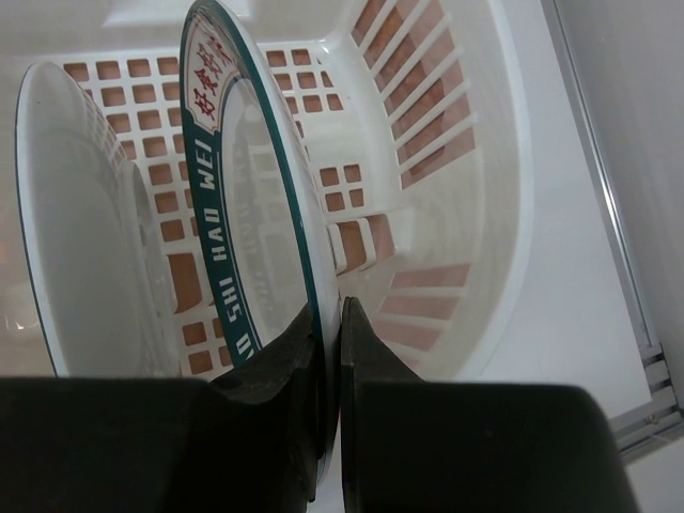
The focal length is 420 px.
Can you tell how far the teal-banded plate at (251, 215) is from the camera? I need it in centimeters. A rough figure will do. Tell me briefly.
Along the camera's viewing axis, the teal-banded plate at (251, 215) is 21 cm out.
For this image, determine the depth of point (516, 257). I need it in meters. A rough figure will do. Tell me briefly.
The depth of point (516, 257) is 0.22 m.
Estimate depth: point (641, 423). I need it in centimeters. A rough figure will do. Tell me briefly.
The estimated depth of point (641, 423) from the camera is 45 cm.
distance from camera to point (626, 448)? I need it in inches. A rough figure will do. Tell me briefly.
The distance between the lens and point (626, 448) is 17 in.
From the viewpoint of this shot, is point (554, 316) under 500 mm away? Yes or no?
yes
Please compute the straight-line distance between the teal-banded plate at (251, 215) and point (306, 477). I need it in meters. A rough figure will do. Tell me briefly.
The straight-line distance between the teal-banded plate at (251, 215) and point (306, 477) is 0.15 m.
